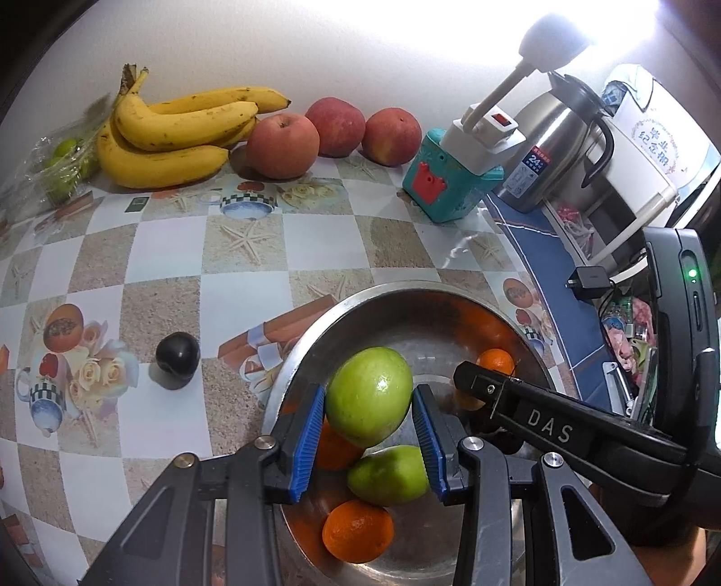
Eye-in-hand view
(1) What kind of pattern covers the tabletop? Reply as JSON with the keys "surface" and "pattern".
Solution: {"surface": "table covering", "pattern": "checkered, with printed flowers, starfish and cups"}
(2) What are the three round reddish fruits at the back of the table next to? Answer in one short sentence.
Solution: They are next to the bunch of bananas.
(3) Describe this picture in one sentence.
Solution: A gripper with blue-padded jaws holds a green fruit over a metal bowl of fruit on a patterned table, with bananas and reddish fruits along the wall behind.
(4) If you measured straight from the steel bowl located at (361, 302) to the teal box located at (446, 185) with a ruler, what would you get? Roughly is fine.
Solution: ~0.17 m
